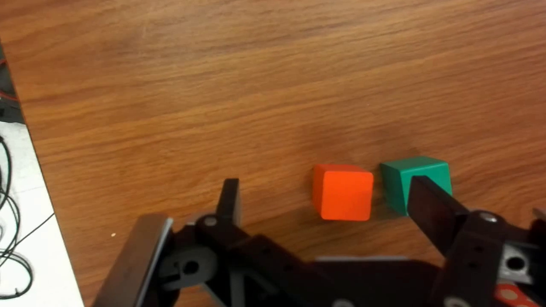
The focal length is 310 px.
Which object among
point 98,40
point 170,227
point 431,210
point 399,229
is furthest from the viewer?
point 399,229

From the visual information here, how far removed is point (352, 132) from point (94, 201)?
179 mm

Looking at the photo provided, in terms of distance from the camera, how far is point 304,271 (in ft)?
0.27

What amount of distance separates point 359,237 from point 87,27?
0.23 metres

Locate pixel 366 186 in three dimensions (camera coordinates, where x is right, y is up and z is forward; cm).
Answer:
(5.4, -1.9, 18.1)

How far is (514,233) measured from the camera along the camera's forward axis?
0.12 meters

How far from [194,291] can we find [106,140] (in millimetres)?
119

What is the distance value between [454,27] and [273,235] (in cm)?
18.3

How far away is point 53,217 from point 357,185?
1.07 metres

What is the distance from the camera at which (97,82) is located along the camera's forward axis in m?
0.20

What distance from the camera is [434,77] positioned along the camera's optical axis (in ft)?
0.68

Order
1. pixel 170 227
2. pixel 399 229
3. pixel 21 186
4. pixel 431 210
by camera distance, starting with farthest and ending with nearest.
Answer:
1. pixel 21 186
2. pixel 399 229
3. pixel 431 210
4. pixel 170 227

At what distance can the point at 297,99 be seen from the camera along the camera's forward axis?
0.21 metres

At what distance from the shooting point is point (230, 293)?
99 mm

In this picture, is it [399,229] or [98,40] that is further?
[399,229]

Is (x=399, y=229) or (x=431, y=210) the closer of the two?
(x=431, y=210)

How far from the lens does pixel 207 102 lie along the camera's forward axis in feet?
0.67

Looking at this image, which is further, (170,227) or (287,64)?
(287,64)

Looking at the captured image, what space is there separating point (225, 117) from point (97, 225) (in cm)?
11.3

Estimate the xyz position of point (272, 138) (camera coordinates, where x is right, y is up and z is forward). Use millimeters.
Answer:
(-1, 11, 208)

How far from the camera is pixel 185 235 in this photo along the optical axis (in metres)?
0.11

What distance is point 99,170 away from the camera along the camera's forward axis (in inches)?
8.11

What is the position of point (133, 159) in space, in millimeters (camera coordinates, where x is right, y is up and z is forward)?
(-92, -3, 206)
